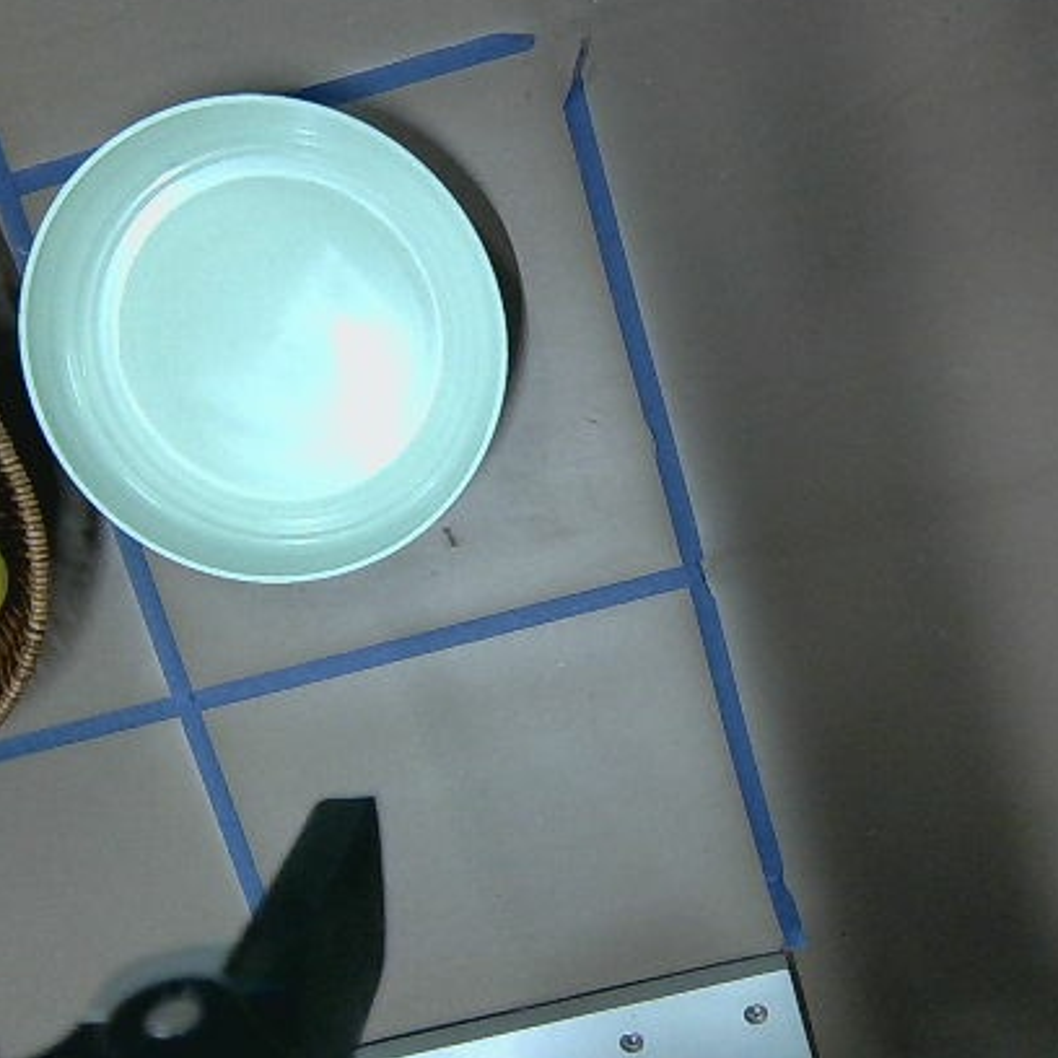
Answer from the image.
**Question:** Is the breadth of the plate at x=263, y=328 smaller than 440mm? Return a boolean.
**Answer:** true

